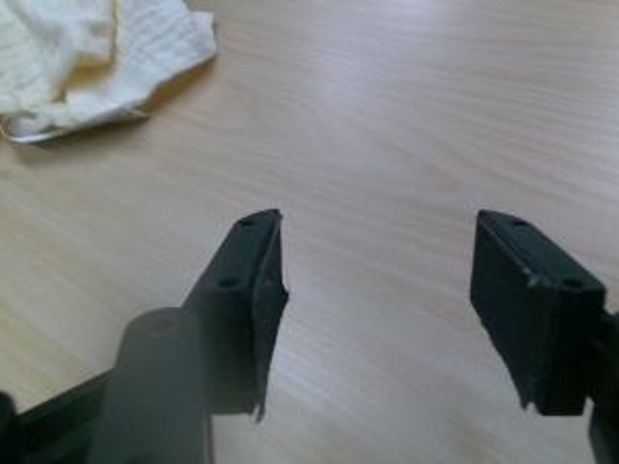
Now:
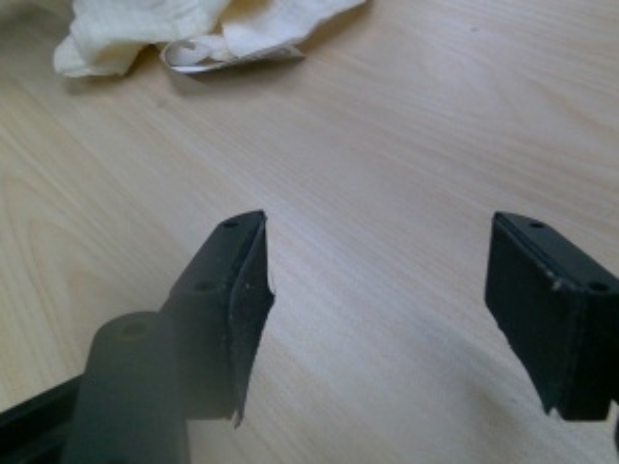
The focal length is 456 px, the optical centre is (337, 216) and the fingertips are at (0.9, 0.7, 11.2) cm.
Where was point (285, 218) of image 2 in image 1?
[127, 272]
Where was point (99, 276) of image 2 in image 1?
out of view
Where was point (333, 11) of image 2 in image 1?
[171, 73]
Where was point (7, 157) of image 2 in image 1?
out of view
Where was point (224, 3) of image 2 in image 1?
[65, 72]
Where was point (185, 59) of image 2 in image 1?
[25, 129]
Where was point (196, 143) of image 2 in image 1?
[39, 210]
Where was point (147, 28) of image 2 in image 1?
out of view
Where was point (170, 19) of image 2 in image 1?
[10, 91]
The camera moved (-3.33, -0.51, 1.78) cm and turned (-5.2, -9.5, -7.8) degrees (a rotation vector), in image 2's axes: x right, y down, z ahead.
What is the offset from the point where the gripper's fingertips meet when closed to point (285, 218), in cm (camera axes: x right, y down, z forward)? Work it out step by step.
Match in image 1: (127, 272)
Lens distortion: small
With the camera's turn undone = (127, 272) rotated by (5.2, 9.5, 7.8) degrees = (211, 206)
Parallax in x = 211 - 285 = -74 px
Pixels from centre = 211 - 337 = -126 px
Depth = (focal length · move right - pixels from centre · move ahead) / parallax = (456 · (-3.33) - (-126) · 1.78) / (-74) = (-1518.48 - (-224.28)) / (-74) = -1294.2 / (-74) = 17.5 cm
Right of the camera = (x - centre x) · depth / focal length = (285 - 337) · 17.5 / 456 = -2.0 cm
Down from the camera = (y - centre y) · depth / focal length = (218 - 216) · 17.5 / 456 = 0.1 cm
Offset = (right, down, depth) - fingertips = (-2.0, 0.1, 17.5) - (0.9, 0.7, 11.2) = (-2.9, -0.6, 6.3) cm
If I closed now, would that point be between the fingertips? no
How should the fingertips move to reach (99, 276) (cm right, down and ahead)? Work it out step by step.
Match in image 1: out of view, so can't triangulate
Estimated depth ≈ 16.9 cm
Right of the camera = (x - centre x) · depth / focal length = (99 - 337) · 16.9 / 456 = -8.8 cm
Down from the camera = (y - centre y) · depth / focal length = (276 - 216) · 16.9 / 456 = 2.2 cm
Offset = (right, down, depth) - fingertips = (-8.8, 2.2, 16.9) - (0.9, 0.7, 11.2) = (-9.7, 1.5, 5.7) cm
If I closed now, would that point be between the fingertips? no
